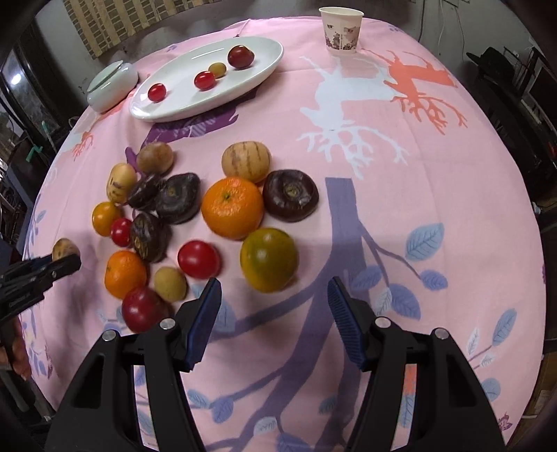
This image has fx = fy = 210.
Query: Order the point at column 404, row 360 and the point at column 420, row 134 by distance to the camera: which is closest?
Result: point at column 404, row 360
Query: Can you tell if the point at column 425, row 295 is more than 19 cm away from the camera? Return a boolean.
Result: false
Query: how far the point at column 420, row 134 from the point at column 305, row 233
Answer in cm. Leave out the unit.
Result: 16.9
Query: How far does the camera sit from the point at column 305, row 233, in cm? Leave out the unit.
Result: 16.4
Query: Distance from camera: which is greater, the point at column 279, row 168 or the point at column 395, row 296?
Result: point at column 279, row 168
